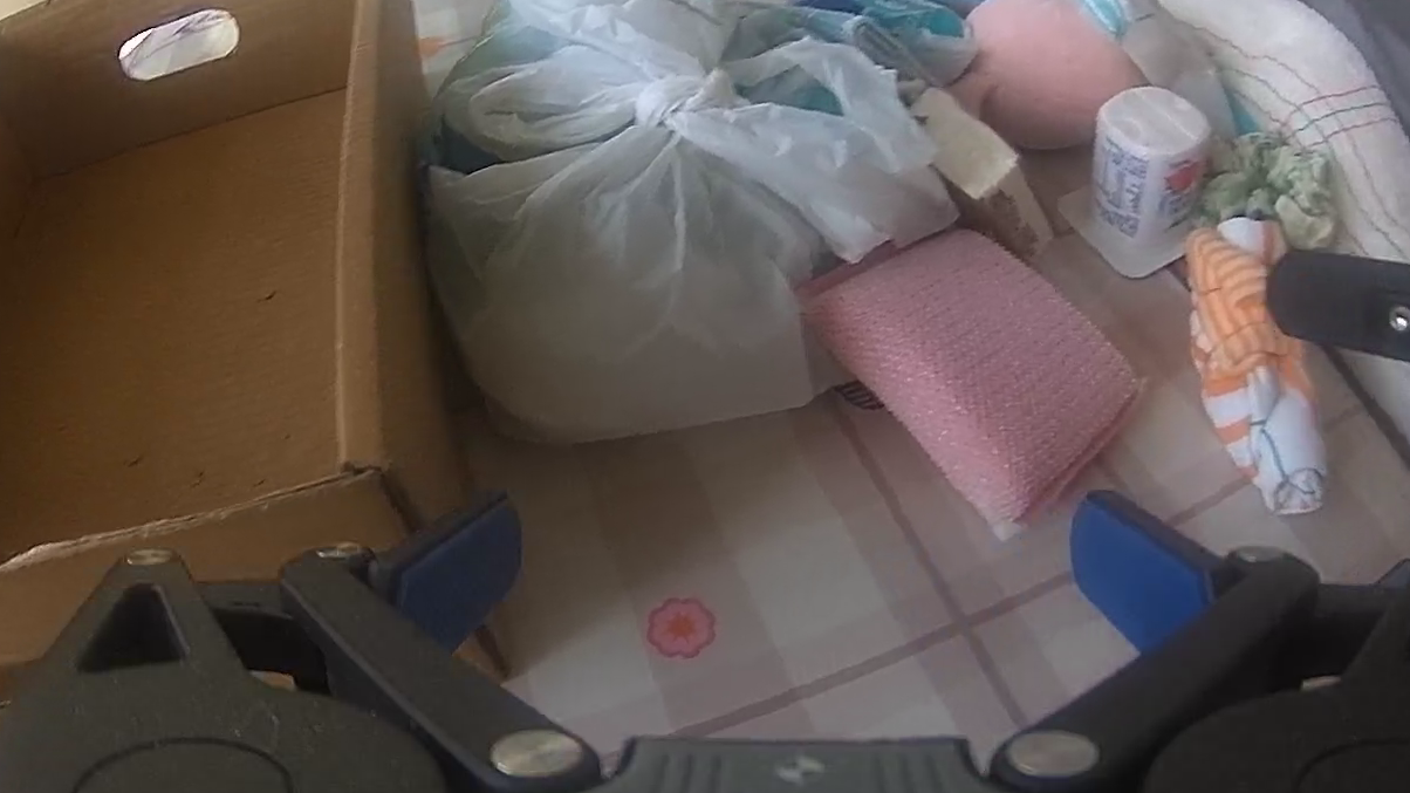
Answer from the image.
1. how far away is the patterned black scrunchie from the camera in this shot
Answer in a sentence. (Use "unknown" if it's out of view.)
unknown
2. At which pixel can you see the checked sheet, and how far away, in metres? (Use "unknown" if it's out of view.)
(789, 622), 0.255 m
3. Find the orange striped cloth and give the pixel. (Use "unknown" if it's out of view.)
(1252, 388)
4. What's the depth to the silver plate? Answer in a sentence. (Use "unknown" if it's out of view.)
unknown
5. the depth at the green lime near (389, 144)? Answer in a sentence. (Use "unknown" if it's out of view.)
unknown
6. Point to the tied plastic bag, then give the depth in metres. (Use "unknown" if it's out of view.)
(625, 211), 0.269 m
